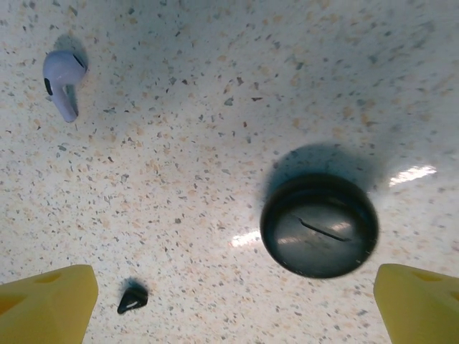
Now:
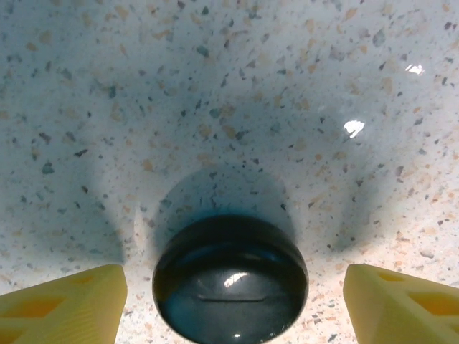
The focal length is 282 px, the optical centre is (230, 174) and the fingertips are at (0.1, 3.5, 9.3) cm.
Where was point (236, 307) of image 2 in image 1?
[324, 237]
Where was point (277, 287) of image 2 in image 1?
[358, 235]
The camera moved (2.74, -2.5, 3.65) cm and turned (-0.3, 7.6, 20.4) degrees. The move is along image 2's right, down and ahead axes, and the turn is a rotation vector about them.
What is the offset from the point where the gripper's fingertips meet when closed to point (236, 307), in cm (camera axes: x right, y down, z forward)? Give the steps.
In image 1: (324, 237)
Lens distortion: small
With the camera's turn undone = (324, 237) rotated by (0.3, -7.6, -20.4) degrees = (300, 204)
Parallax in y = 204 - 307 = -103 px
Pixels from centre = 204 - 174 = 30 px
Depth = (focal length × move down - pixels from centre × move ahead) / parallax = (282 × (-2.5) - 30 × 3.65) / (-103) = (-705 - 109.5) / (-103) = -814.5 / (-103) = 7.9 cm
Right of the camera = (x - centre x) × depth / focal length = (236 - 230) × 7.9 / 282 = 0.2 cm
Down from the camera = (y - centre y) × depth / focal length = (307 - 174) × 7.9 / 282 = 3.7 cm
From the fingertips = (right, down, depth) - fingertips = (0.2, 3.7, 7.9) - (0.1, 3.5, 9.3) = (0.1, 0.2, -1.4) cm
Is that point where the fingertips would close? yes
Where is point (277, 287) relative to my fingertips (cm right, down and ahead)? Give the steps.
In image 1: (358, 235)
Lens distortion: small
With the camera's turn undone = (358, 235) rotated by (0.3, -7.6, -20.4) degrees = (328, 191)
Parallax in y = 191 - 287 = -96 px
Pixels from centre = 191 - 174 = 17 px
Depth = (focal length × move down - pixels from centre × move ahead) / parallax = (282 × (-2.5) - 17 × 3.65) / (-96) = (-705 - 62.05) / (-96) = -767.05 / (-96) = 8.0 cm
Right of the camera = (x - centre x) × depth / focal length = (277 - 230) × 8.0 / 282 = 1.3 cm
Down from the camera = (y - centre y) × depth / focal length = (287 - 174) × 8.0 / 282 = 3.2 cm
From the fingertips = (right, down, depth) - fingertips = (1.3, 3.2, 8.0) - (0.1, 3.5, 9.3) = (1.2, -0.3, -1.3) cm
Is that point where the fingertips would close? yes
